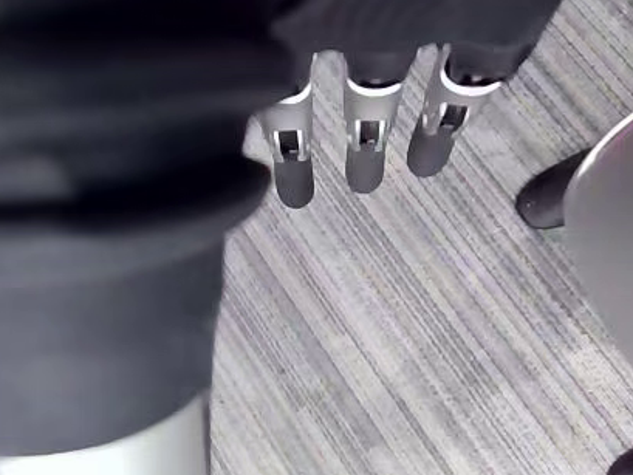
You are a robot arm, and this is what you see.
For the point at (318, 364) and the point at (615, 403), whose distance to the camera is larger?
the point at (318, 364)
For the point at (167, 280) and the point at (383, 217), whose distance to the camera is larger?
the point at (383, 217)
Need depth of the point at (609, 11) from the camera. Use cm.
56.9 cm
